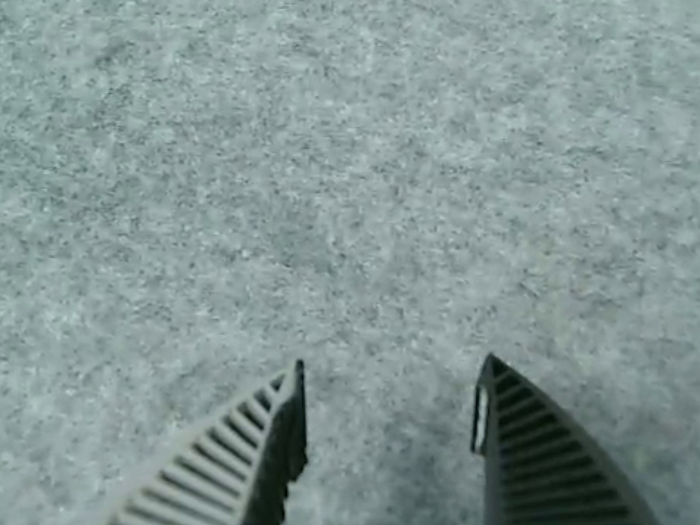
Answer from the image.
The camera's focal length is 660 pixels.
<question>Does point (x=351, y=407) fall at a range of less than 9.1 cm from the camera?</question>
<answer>No</answer>
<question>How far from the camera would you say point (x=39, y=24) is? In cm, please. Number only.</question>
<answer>25.3</answer>
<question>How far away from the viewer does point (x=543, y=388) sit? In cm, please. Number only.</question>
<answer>17.8</answer>
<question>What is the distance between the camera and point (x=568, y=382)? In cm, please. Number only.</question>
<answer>17.9</answer>
